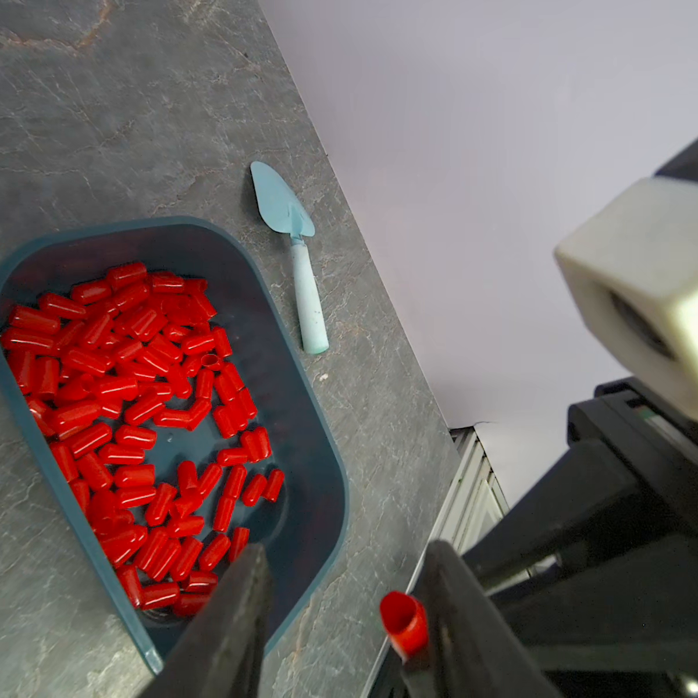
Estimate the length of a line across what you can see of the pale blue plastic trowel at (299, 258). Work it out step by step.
Physical size ≈ 19.2 cm
Edges: (269, 166), (328, 347)
Size in the image = sqrt((328 - 269)^2 + (347 - 166)^2) = 190 px
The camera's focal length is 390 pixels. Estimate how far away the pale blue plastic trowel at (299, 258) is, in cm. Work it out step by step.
Depth = focal length * physical size / size in the image = 390 * 19.2 / 190 = 39.4 cm
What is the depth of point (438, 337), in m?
0.574
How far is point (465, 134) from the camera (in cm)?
45.6
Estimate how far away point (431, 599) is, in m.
0.091
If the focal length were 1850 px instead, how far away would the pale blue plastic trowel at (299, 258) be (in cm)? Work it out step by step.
Depth = focal length * physical size / size in the image = 1850 * 19.2 / 190 = 186.9 cm
